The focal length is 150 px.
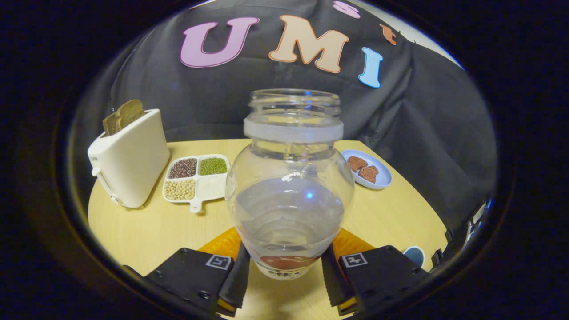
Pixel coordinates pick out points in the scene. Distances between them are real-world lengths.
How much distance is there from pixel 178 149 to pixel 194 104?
0.239 m

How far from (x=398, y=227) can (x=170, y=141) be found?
2.812 feet

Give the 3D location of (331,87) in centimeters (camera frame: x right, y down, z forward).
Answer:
(19.7, -40.8, 55.5)

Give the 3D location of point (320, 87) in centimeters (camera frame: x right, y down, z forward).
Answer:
(14.0, -39.1, 54.1)

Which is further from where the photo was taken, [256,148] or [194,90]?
[194,90]

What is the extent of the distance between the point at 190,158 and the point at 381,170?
1.896 feet

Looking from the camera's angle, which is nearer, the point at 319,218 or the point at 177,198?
the point at 319,218

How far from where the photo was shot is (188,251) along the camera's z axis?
0.203 ft

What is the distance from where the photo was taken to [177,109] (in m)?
0.402

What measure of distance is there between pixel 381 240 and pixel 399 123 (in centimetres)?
94.6

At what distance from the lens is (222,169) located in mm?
277

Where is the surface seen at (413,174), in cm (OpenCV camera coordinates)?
(84.5, 6.4, 71.3)

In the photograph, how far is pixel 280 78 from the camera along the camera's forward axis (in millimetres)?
471

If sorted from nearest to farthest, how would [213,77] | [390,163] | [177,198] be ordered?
[177,198] → [213,77] → [390,163]

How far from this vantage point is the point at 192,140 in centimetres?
51.1

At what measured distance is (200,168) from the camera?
0.265 metres

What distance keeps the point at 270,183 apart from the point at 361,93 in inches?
32.09

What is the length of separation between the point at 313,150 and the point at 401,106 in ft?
3.685

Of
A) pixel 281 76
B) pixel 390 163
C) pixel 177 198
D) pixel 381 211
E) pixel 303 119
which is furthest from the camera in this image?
pixel 390 163

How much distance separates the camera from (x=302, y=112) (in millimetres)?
57

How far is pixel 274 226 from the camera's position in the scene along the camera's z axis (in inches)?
2.45

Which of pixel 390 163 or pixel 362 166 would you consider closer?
pixel 362 166

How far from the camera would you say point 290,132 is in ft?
0.185
